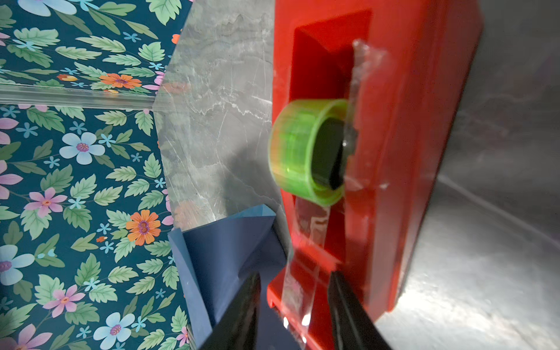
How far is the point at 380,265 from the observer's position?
3.21 inches

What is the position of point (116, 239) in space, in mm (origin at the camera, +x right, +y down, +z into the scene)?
(-542, 201, 596)

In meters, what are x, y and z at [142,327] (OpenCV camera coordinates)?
(-0.479, 0.469, 0.615)

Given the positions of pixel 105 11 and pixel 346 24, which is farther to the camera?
pixel 105 11

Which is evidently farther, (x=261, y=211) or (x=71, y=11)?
(x=71, y=11)

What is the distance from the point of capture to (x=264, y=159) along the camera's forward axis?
0.213m

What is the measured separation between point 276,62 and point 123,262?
31.45 inches

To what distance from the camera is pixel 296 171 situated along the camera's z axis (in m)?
0.069

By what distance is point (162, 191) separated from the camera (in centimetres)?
68.5

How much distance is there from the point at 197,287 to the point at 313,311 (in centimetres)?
10.7

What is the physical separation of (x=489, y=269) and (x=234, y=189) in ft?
0.831

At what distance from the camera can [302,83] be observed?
0.080 m

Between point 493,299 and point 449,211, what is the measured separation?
4.2 cm

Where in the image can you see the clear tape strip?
(309, 223)

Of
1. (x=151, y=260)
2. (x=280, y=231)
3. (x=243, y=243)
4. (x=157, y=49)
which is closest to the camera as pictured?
(x=243, y=243)

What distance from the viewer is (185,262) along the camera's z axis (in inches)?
6.39

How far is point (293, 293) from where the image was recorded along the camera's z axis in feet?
0.329

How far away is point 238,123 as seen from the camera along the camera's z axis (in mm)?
242
